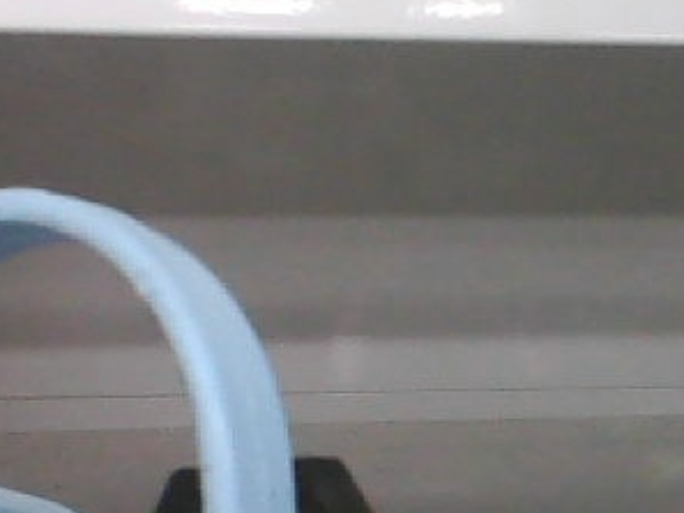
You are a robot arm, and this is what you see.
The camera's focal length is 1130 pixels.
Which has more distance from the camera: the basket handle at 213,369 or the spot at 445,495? the spot at 445,495
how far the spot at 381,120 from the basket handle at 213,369 roughly 494 mm
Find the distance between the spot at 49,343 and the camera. roughly 584 mm
